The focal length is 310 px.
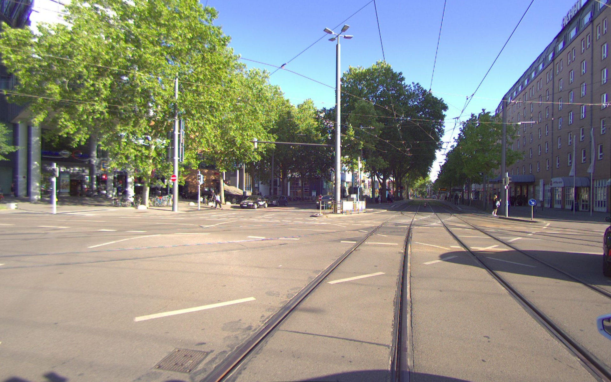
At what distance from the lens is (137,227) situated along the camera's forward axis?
45.4 ft

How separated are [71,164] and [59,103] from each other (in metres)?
21.3

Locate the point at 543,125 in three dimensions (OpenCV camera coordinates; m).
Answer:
(39.38, -10.83, 52.40)

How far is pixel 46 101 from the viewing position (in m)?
24.3

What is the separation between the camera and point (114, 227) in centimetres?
1346

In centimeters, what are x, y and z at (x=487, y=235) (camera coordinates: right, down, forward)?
(719, 161, 1258)

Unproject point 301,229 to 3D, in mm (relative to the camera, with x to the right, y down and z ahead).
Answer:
(-275, 1527, 13714)

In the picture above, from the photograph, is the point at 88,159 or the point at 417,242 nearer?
the point at 417,242

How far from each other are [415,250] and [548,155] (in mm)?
54277

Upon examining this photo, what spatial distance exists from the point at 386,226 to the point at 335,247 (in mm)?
6795

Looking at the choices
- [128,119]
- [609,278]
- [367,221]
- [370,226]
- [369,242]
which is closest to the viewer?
[609,278]

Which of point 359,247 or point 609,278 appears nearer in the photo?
point 609,278

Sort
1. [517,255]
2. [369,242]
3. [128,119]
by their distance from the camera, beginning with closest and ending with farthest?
[517,255]
[369,242]
[128,119]

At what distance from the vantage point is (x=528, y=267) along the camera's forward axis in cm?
681

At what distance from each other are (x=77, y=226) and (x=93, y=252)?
7.25 meters

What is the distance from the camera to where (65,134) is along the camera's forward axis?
24.3m

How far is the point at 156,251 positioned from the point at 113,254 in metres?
0.99

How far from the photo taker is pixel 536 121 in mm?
55251

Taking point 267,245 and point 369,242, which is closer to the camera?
point 267,245

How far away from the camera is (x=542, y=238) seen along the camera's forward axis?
38.1 feet

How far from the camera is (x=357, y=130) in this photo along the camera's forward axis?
120ft

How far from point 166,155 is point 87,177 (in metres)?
27.2

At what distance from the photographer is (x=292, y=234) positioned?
1191 centimetres
